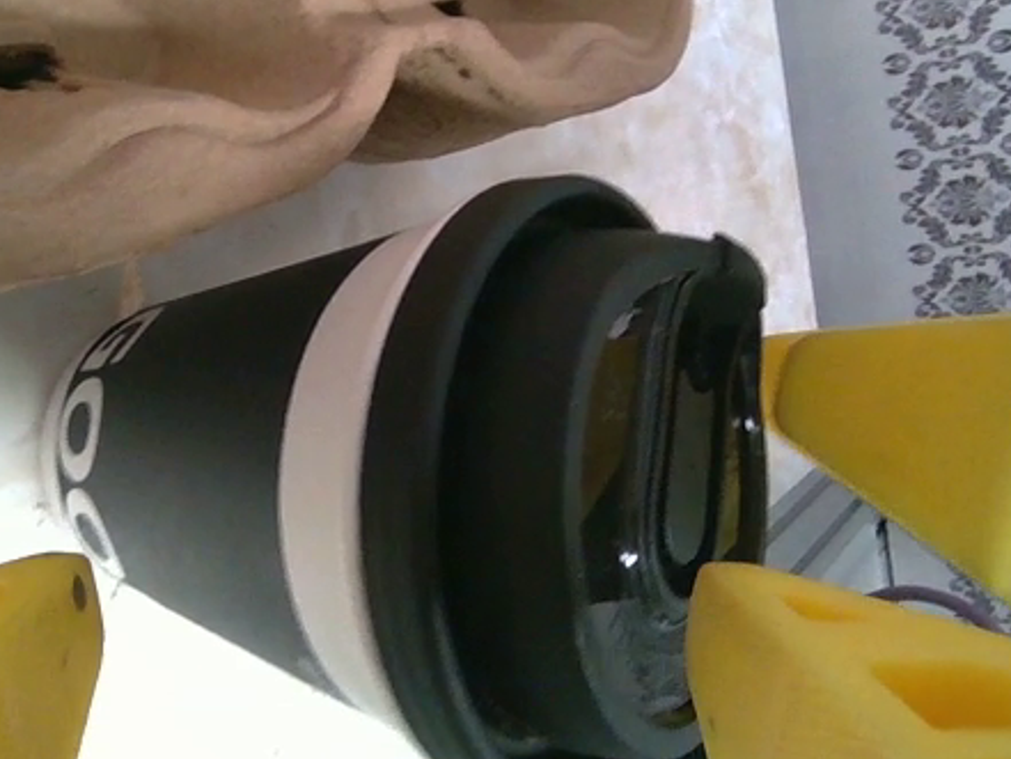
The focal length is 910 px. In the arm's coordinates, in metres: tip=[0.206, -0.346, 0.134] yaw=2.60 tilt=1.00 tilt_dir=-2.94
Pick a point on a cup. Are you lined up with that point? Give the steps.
Cup: pixel (290, 496)
Where the gripper would land if lowered straight down: (363, 596)
Gap right in the image ≈ 0.006 m, ignoring height (the point only appears left of the landing spot because of the viewpoint)
Gap up in the image ≈ 0.009 m
Image right, in the arm's axes = (cos(yaw), sin(yaw)) = (cos(2.60), sin(2.60)) = (-0.857, 0.516)
Image up, in the arm's axes = (-sin(yaw), cos(yaw)) = (-0.516, -0.857)
Move = gap right * image right + gap up * image up = 0.006 * (-0.857, 0.516) + 0.009 * (-0.516, -0.857) = (-0.010, -0.005) m
Target = tip + move = (0.206, -0.346) + (-0.010, -0.005) = (0.196, -0.351) m
Distance to move = sqrt((-0.010)^2 + (-0.005)^2) = 0.011 m
Lined up (within 0.02 m)? 0.011 < 0.02, so yes
